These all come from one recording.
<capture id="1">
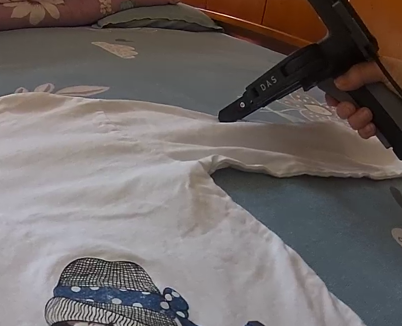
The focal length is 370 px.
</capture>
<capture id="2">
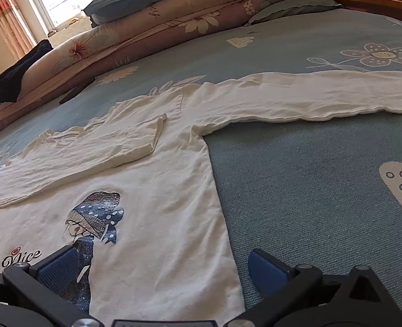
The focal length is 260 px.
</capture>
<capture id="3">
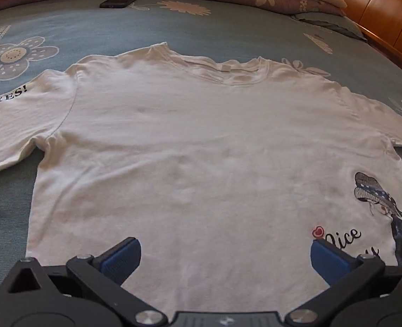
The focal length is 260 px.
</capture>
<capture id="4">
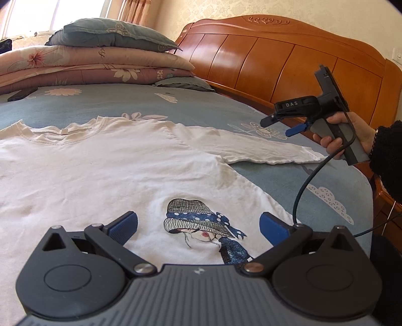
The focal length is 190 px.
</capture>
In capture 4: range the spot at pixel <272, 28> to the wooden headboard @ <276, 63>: 299 millimeters
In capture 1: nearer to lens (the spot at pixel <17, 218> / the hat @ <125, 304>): the hat @ <125, 304>
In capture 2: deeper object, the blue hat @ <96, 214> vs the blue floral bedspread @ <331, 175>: the blue hat
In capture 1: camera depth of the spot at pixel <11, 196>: 223 millimeters
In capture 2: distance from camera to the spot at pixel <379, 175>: 173 millimeters
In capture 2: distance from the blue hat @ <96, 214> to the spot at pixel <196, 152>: 115 millimeters
